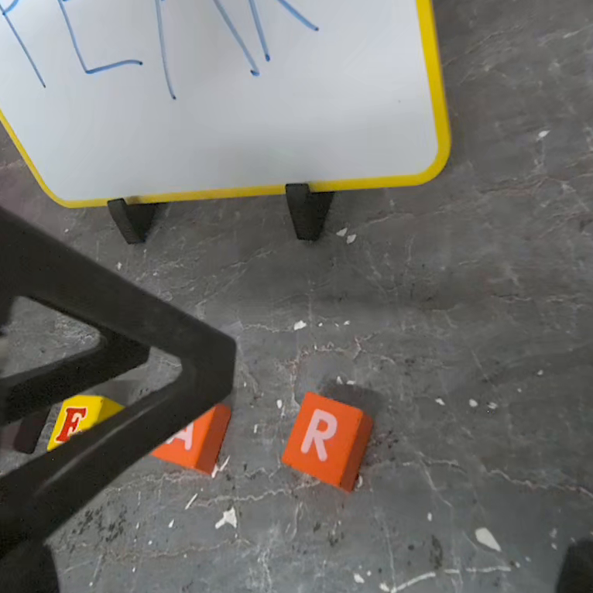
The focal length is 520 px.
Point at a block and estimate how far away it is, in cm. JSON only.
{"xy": [334, 427], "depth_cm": 21.7}
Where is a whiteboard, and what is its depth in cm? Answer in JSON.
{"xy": [184, 63], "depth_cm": 26.8}
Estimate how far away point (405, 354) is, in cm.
23.5
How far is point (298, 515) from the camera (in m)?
0.221
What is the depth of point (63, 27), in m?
0.286
